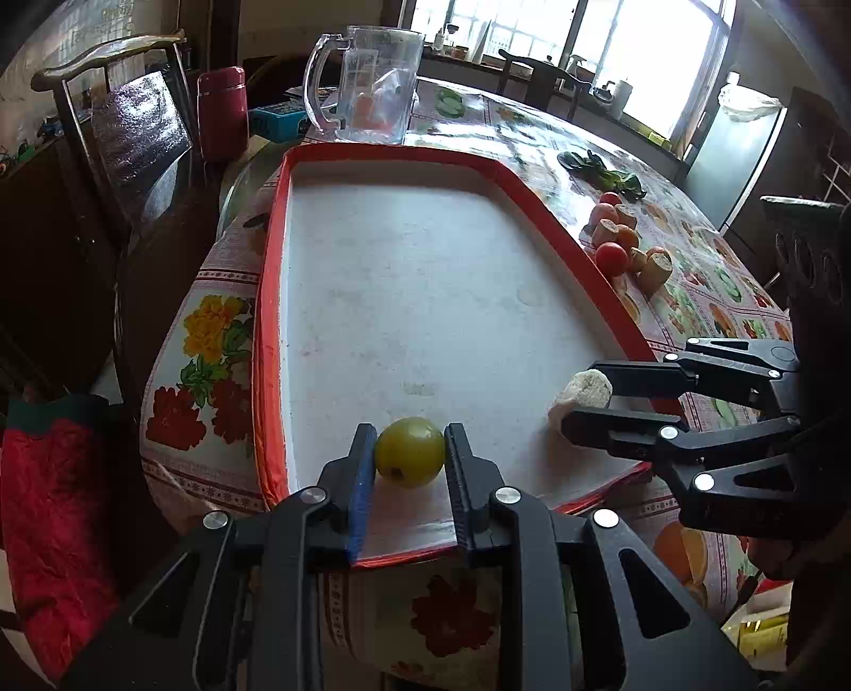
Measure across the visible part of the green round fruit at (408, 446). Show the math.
Actual size ≈ 2.5 cm
Opposite edges: (407, 417), (411, 488)
Size in pixels = √((411 - 407)² + (488 - 417)²) = 71 px
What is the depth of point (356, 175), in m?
0.262
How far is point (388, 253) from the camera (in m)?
0.208
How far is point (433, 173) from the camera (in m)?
0.282
